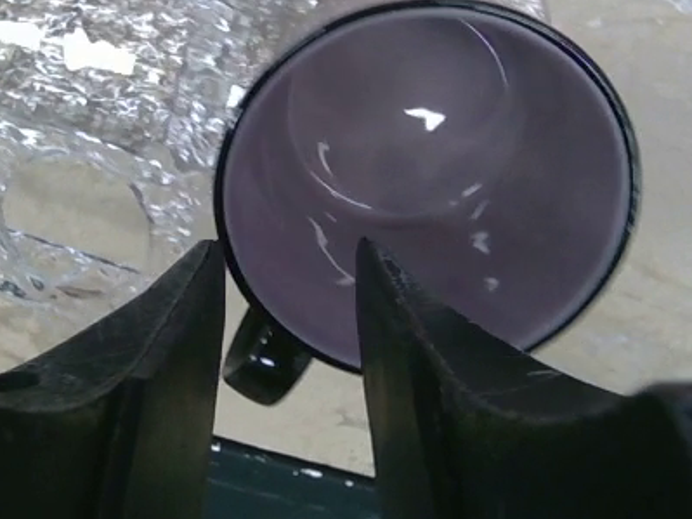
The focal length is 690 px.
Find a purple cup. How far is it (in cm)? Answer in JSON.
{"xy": [444, 129], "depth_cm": 21.4}
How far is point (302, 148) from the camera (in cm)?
22.5
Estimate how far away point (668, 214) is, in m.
0.23
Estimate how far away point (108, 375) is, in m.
0.08
